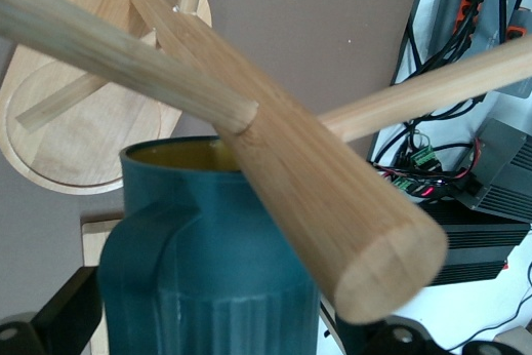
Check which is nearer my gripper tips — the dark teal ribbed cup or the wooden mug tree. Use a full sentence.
The hand is nearer to either the dark teal ribbed cup or the wooden mug tree, and that one is the dark teal ribbed cup.

